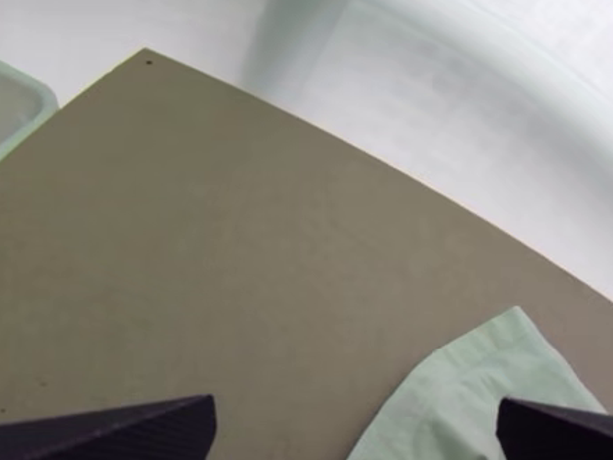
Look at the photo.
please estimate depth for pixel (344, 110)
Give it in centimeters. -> Maybe 58.5cm.
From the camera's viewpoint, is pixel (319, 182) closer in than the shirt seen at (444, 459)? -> No.
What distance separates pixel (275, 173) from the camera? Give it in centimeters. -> Somewhere near 45.3cm.
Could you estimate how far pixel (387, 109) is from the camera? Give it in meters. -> Somewhere near 0.569m.
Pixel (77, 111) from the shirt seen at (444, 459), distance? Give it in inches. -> Approximately 16.7in.
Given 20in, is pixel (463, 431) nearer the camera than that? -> Yes.
